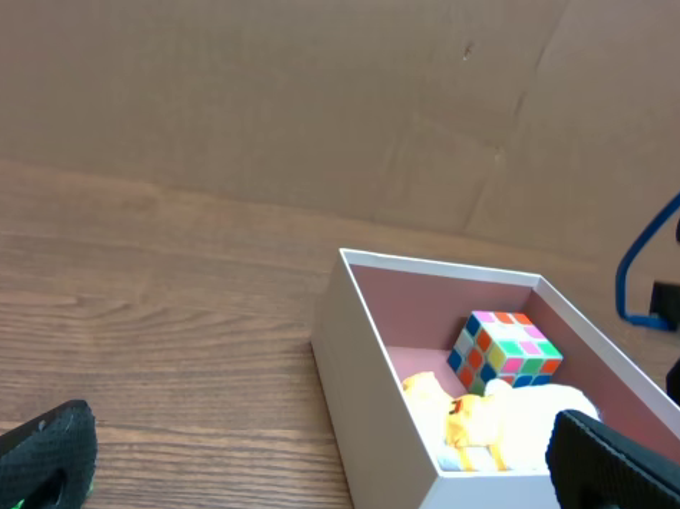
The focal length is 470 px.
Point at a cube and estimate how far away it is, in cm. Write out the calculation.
Location: (502, 350)
Edges: (451, 352), (560, 352)
Size in pixels = 560 - 451 = 109 px
True size ≈ 8.6 cm
Depth = focal length · true size / size in pixels = 470 · 8.6 / 109 = 37.1 cm
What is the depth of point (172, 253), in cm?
45.3
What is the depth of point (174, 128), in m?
0.54
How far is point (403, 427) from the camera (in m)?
0.23
